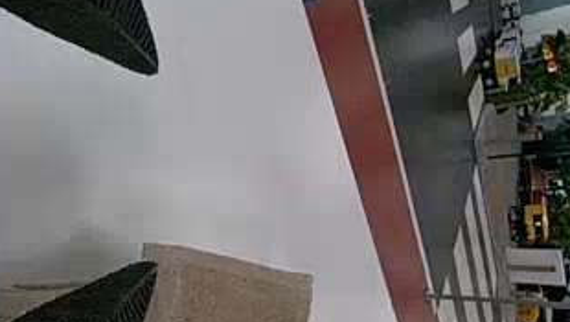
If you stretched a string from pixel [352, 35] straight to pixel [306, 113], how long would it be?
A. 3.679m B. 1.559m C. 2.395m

C

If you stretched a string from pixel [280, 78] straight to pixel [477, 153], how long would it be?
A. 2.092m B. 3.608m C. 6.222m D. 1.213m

C

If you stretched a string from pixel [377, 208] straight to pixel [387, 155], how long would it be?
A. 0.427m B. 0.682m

A

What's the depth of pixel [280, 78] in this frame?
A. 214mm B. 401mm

B

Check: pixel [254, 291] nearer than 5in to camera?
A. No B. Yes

A

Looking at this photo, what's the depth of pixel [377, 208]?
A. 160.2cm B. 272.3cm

B

